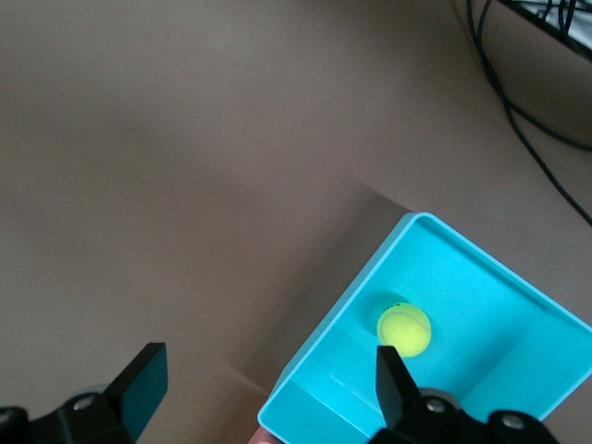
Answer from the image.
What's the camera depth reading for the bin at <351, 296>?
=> 38.4cm.
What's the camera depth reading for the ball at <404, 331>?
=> 41.7cm.
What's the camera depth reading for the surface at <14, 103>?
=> 50.5cm.
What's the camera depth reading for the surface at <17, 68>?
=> 49.6cm.
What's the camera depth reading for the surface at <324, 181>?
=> 46.1cm.
